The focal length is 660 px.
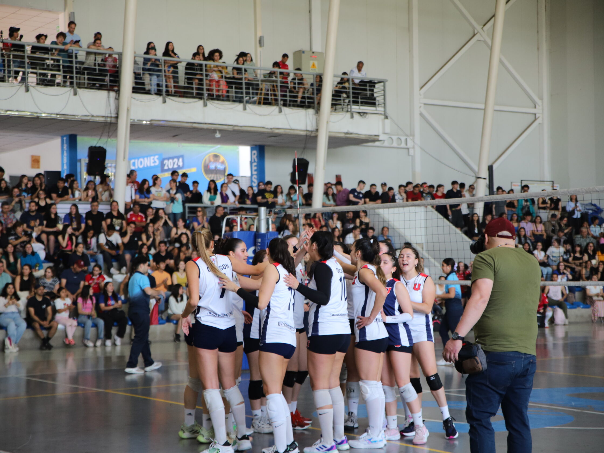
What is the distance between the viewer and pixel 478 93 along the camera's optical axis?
25928 mm

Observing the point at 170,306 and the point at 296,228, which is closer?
the point at 296,228

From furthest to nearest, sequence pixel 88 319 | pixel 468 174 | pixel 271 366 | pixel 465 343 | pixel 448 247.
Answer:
1. pixel 468 174
2. pixel 448 247
3. pixel 88 319
4. pixel 271 366
5. pixel 465 343

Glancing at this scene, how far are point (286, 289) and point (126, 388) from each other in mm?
4403

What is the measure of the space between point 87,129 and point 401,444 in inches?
617

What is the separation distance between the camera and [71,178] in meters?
16.9

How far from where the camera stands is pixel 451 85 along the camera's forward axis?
25.4 meters

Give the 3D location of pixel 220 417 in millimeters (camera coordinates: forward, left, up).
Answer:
(5428, 677, -1586)

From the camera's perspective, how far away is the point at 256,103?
65.4 ft

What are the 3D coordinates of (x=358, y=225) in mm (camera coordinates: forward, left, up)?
(16198, -1400, 13)

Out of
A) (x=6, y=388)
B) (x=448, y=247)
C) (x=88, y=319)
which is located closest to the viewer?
(x=6, y=388)

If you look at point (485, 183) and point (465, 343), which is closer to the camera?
point (465, 343)

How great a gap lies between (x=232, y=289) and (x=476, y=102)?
73.3ft

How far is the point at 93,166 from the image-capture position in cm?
1656

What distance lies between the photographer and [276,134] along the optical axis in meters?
20.4

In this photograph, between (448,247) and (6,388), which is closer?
(6,388)

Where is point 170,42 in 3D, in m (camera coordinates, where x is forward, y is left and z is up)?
(18.80, 3.79, 5.28)

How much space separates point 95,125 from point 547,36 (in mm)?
18702

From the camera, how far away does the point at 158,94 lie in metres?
18.4

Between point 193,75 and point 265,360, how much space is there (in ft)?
51.7

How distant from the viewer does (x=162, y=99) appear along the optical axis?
18.2 meters

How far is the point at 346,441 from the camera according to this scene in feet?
18.5

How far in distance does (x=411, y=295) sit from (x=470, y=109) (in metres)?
20.5
